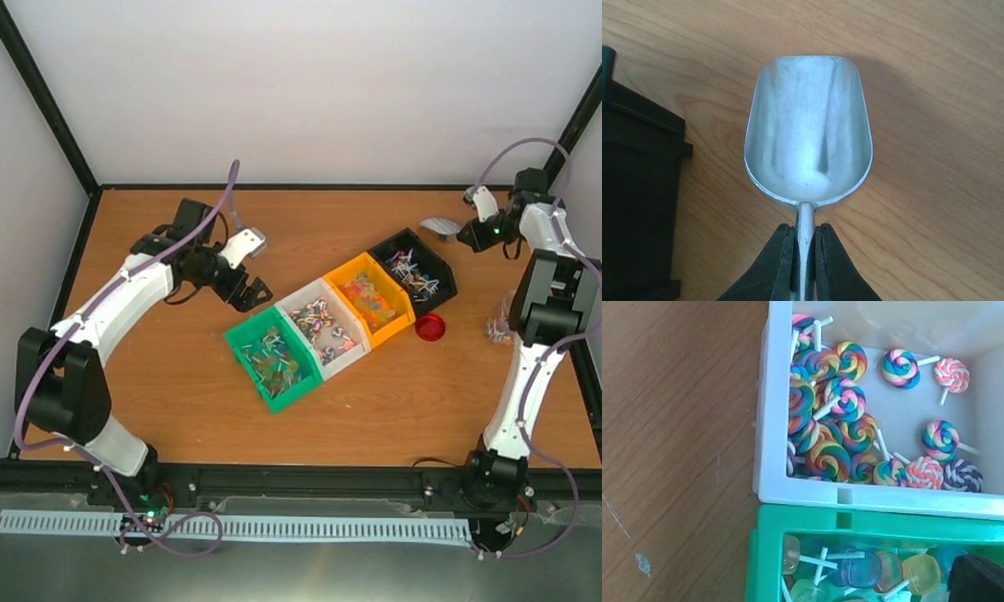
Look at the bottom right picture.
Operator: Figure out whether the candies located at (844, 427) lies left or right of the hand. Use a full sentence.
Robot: Relative to the gripper, the candies located at (844, 427) is on the right.
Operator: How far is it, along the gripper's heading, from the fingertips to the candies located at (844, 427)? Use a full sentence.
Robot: Projected onto the approach axis, the distance from the fingertips to the candies located at (844, 427) comes to 0.163 metres.
